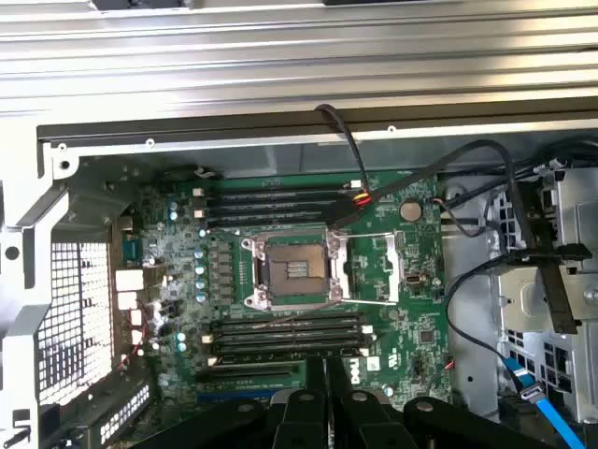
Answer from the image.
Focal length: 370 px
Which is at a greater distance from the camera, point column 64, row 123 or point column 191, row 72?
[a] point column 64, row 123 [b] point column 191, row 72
[b]
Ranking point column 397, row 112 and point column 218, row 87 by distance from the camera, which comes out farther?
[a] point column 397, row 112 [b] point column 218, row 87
[b]
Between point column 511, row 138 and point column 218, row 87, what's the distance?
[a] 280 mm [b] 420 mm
[a]
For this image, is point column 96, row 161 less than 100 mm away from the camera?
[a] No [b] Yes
[a]
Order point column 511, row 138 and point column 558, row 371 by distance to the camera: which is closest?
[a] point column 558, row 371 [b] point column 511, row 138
[b]
